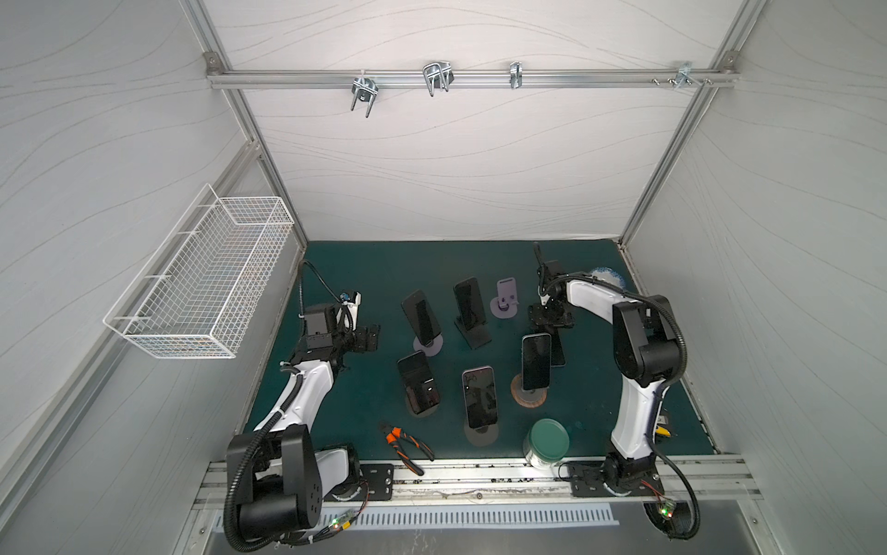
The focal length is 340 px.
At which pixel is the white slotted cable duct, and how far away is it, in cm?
(564, 514), 72.1 cm
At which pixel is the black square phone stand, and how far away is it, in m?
(476, 333), 0.993 m
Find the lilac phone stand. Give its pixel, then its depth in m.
(505, 305), 1.007 m
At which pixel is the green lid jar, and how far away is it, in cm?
(547, 439), 71.4 cm
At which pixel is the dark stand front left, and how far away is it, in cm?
(430, 410), 82.6 cm
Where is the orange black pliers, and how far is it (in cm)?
(394, 434), 81.1 cm
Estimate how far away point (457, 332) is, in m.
1.010
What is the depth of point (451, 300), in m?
0.909
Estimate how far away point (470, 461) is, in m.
0.782
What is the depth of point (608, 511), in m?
0.722
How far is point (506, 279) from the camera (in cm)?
98.2
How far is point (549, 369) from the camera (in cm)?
81.8
